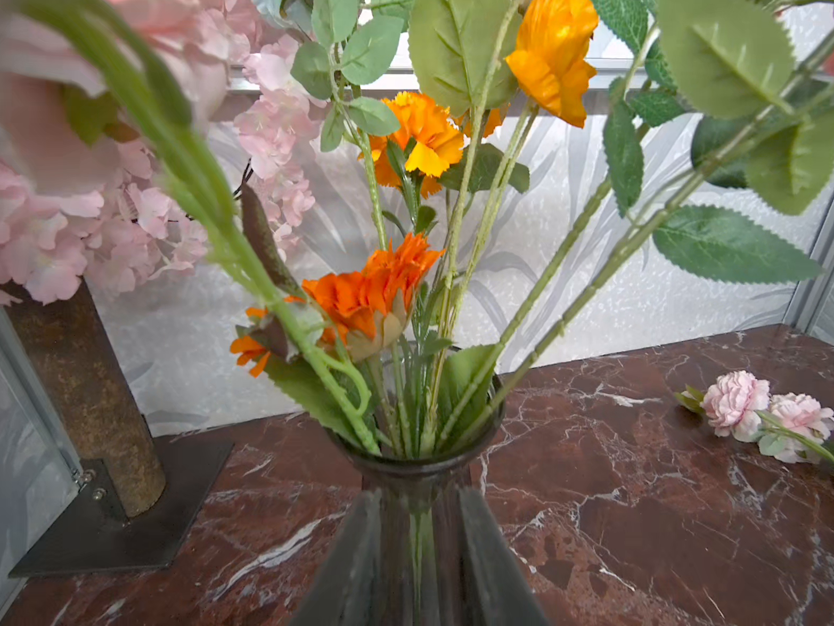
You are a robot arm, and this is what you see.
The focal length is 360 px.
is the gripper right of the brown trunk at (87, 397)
Yes.
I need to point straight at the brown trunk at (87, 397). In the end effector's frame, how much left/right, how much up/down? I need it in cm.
28.7 cm left, 11.8 cm down.
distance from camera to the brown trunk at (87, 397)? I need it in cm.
30.8 cm.
